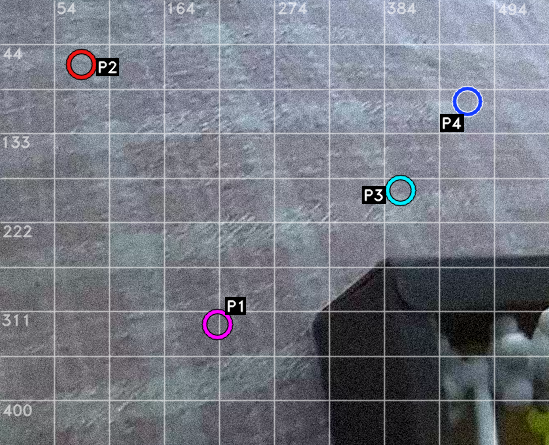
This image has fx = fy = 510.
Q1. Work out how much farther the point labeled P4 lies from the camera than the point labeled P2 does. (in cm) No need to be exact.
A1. 3cm

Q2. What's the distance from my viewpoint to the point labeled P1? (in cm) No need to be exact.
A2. 13cm

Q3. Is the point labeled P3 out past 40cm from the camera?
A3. no

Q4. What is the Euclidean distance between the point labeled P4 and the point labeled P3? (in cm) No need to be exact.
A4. 6cm

